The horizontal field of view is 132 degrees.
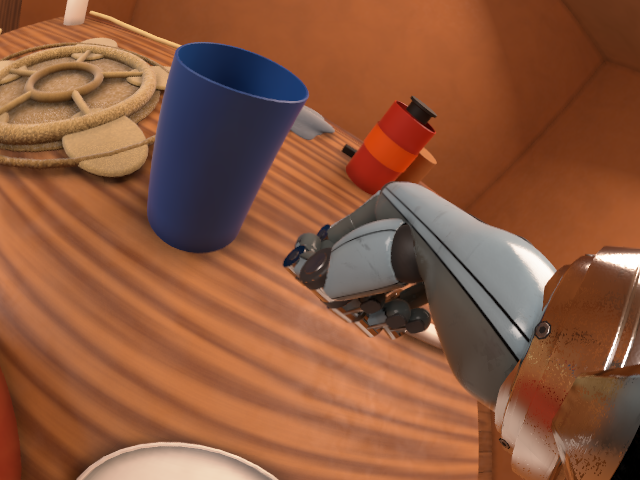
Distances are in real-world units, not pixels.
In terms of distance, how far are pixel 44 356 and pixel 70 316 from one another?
0.189 feet

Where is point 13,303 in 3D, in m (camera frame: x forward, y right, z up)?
(0.170, -0.346, -0.072)

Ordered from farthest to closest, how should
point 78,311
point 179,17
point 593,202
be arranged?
1. point 179,17
2. point 593,202
3. point 78,311

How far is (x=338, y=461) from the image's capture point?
26.4 cm

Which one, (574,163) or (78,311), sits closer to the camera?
(78,311)

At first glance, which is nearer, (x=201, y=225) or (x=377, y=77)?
(x=201, y=225)

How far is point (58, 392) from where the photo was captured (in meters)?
0.159

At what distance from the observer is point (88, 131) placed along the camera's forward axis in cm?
33.6

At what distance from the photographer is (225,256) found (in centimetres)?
37.4

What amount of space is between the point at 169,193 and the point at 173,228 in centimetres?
5.4

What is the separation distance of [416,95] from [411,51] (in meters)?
0.422

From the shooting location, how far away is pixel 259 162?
10.90 inches

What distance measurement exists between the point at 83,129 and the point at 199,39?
2714mm

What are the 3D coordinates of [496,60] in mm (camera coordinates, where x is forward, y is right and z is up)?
(1788, 1589, 1616)

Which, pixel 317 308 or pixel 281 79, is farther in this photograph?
pixel 317 308

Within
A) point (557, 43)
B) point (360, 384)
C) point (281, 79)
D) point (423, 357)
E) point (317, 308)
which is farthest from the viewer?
point (557, 43)

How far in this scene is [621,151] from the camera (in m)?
1.121

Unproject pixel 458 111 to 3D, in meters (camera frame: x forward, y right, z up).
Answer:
(2.218, 1.308, 1.214)

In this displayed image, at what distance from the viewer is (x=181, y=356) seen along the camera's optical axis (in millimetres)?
262

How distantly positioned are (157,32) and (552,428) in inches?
140.62

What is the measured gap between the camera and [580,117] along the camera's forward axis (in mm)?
1592

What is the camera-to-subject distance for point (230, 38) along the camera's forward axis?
2118 mm

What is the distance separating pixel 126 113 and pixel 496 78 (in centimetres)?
278.1
